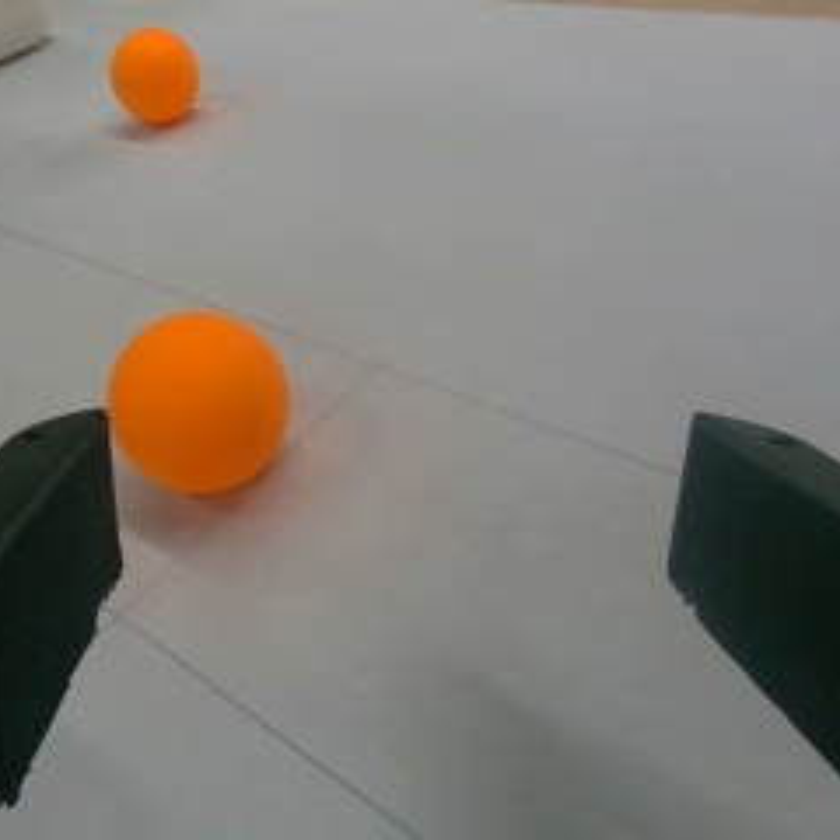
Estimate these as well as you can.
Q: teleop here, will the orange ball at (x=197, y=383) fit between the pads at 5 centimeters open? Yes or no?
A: yes
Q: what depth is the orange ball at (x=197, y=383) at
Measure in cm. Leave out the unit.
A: 15.4
